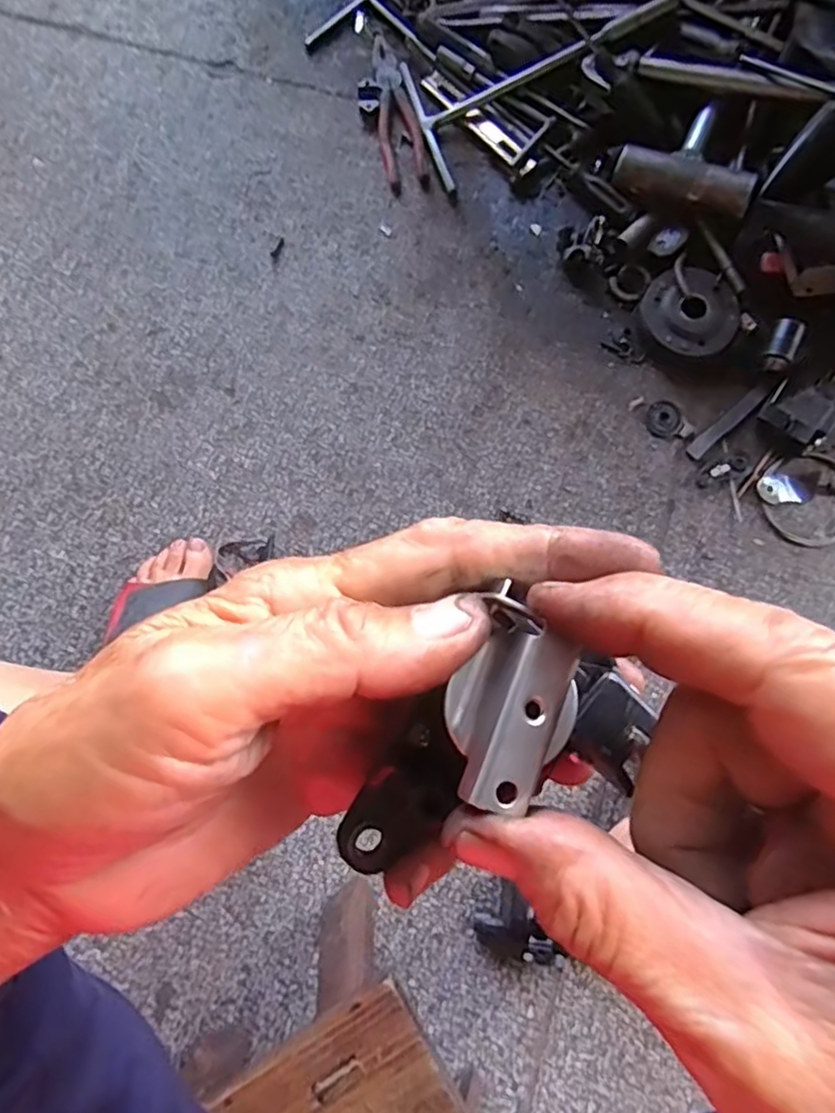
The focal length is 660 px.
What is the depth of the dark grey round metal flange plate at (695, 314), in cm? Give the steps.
Edge pixels: (636, 313), (741, 313)
Real size ~ 11.4 cm
Size in pixels = 741 - 636 = 105 px
Distance from the camera = focal length * real size / size in pixels = 660 * 11.4 / 105 = 71.7 cm
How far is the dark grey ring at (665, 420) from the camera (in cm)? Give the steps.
Edge pixels: (663, 400), (663, 440)
Real size ~ 4.3 cm
Size in pixels = 440 - 400 = 40 px
Distance from the camera = focal length * real size / size in pixels = 660 * 4.3 / 40 = 71.0 cm
